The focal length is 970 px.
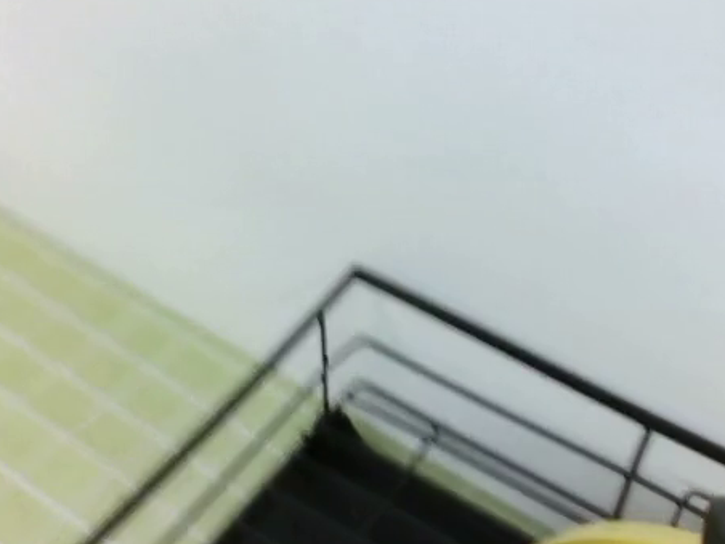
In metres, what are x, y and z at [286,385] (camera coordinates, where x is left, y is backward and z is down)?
(0.050, -0.631, 0.074)

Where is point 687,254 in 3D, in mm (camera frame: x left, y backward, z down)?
(-134, -399, -7)

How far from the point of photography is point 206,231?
0.602 m

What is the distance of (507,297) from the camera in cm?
47.6

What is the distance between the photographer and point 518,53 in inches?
15.13

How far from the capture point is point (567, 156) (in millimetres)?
402

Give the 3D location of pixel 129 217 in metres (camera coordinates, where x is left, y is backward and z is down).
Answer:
(0.153, -0.645, -0.036)

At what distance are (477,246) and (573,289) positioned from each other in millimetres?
51

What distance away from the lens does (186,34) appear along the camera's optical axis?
19.23 inches

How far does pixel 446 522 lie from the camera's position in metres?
0.567

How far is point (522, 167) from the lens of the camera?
1.376 ft

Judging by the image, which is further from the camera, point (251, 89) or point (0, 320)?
point (0, 320)

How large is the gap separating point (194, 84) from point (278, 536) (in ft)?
0.845

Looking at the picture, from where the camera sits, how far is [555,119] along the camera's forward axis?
0.393m

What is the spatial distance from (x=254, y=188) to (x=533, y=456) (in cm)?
22.2

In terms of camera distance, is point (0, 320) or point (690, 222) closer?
point (690, 222)

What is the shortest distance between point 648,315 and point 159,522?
307mm

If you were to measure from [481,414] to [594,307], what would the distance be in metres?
0.137

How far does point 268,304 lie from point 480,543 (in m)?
0.195

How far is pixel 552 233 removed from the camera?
17.05 inches
